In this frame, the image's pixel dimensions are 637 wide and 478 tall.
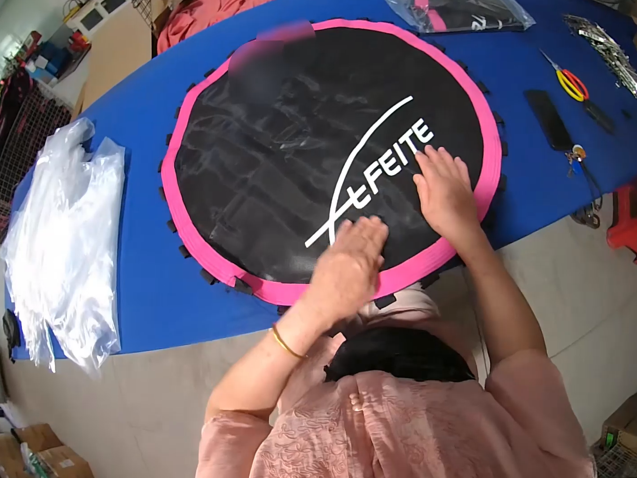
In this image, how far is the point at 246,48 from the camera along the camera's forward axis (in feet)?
2.044

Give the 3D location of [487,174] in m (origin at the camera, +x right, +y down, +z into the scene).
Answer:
(0.301, -0.113, 0.419)

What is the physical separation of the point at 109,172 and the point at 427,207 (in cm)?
75.4

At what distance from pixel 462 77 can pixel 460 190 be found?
1.028 feet

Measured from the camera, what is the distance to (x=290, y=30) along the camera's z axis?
0.609 m

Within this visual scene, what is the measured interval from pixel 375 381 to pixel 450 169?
348 millimetres

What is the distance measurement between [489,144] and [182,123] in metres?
0.700

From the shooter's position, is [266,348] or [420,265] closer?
[266,348]

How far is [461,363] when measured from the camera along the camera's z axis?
0.382m

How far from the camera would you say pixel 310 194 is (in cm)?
48.1

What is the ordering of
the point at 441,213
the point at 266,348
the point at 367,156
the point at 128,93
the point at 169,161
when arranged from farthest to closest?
the point at 128,93 > the point at 169,161 > the point at 367,156 > the point at 441,213 > the point at 266,348

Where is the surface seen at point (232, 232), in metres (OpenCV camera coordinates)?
(-0.156, -0.010, 0.484)

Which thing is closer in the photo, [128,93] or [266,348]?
[266,348]

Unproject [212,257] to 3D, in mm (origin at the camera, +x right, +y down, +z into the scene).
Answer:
(-188, 33, 467)

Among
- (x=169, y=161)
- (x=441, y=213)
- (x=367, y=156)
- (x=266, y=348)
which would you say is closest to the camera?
(x=266, y=348)

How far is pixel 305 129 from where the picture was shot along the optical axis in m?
0.522

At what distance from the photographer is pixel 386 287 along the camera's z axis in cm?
39.3

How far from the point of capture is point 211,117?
1.910 ft

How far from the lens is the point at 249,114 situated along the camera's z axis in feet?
1.850

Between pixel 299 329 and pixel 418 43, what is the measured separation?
672 mm

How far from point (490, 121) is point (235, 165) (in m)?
0.527

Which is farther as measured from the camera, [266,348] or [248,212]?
[248,212]

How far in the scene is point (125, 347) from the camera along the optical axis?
1.620ft
